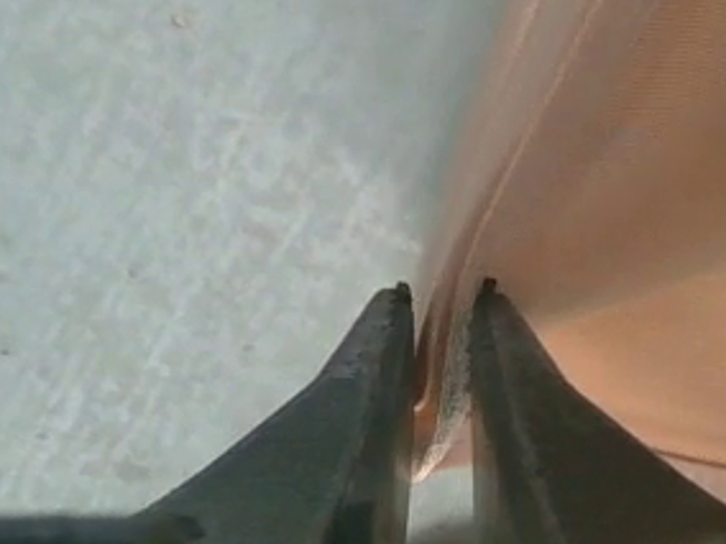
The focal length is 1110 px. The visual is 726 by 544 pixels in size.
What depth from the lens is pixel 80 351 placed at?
184 millimetres

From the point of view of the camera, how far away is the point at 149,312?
0.178m

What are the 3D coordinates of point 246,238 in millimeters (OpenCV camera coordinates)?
(-17, -5, 167)

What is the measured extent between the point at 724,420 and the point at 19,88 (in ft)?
0.381

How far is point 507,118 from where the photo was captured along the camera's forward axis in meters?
0.146

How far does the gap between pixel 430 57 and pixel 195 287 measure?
54 mm

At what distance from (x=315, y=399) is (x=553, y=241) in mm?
56

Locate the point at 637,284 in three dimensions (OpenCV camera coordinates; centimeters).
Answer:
(3.9, 0.2, 15.3)

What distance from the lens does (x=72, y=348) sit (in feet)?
0.604

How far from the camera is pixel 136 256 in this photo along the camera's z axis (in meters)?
0.173

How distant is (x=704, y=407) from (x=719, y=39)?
0.197 feet

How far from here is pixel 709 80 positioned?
136mm

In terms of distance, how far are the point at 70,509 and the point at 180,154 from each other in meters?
0.076

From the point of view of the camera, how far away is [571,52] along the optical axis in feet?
0.449

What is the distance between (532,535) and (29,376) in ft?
0.435

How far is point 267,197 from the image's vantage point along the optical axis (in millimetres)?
163

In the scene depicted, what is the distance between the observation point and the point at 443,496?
0.186 m

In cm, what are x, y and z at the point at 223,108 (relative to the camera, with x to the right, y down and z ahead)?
(-1.9, -2.3, 15.7)
